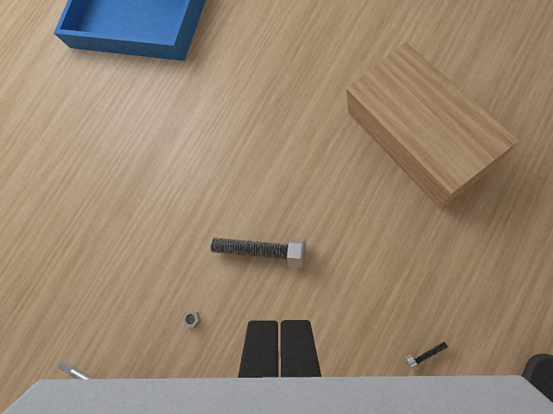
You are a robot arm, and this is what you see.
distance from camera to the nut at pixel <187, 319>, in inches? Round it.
It's 10in away.
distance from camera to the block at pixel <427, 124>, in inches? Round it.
It's 9in away.
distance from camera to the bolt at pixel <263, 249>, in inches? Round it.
It's 10in away.
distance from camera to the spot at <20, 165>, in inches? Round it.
It's 13in away.
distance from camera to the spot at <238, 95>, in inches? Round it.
It's 12in away.
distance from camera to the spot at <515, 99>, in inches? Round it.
It's 10in away.
